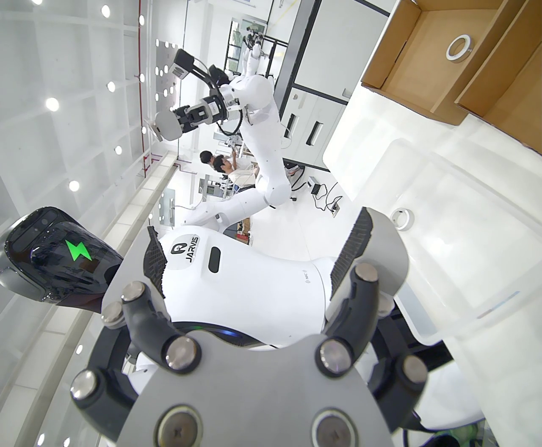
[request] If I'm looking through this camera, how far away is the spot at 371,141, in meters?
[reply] It's about 0.585 meters away.
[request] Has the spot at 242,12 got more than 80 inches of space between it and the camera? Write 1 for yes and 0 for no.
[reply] 1
